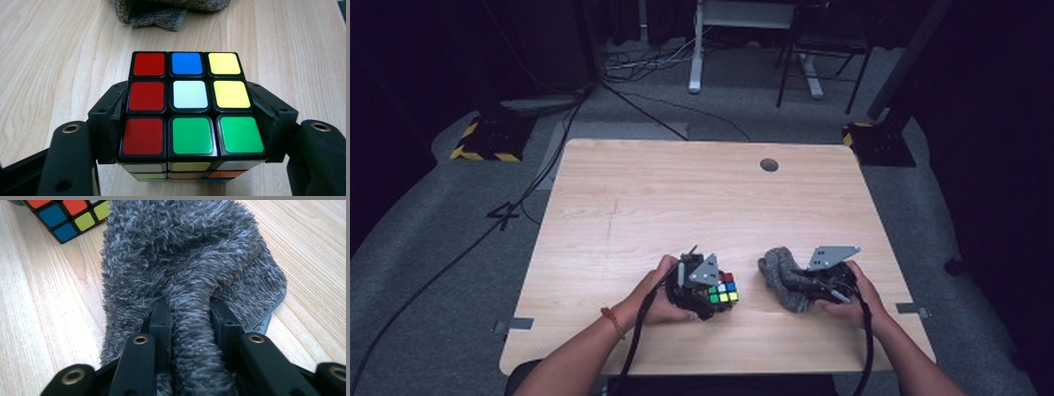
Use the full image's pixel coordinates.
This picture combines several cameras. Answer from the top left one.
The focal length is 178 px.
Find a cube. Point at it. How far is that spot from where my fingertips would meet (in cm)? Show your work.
Where the fingertips would meet: pixel (188, 101), depth ≈ 11.2 cm
Cube: pixel (189, 106), depth ≈ 8.1 cm
Ahead = object depth − fingertip depth = 8.1 − 11.2 = -3.1 cm
Right of the fingertips ≈ -0.2 cm
Down from the fingertips ≈ 0.2 cm
Total distance = √(ahead² + right² + down²) = √((-3.1)² + (-0.2)² + 0.2²) = 3.1 cm
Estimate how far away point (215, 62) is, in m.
0.095
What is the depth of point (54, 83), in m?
0.163
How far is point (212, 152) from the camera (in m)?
0.069
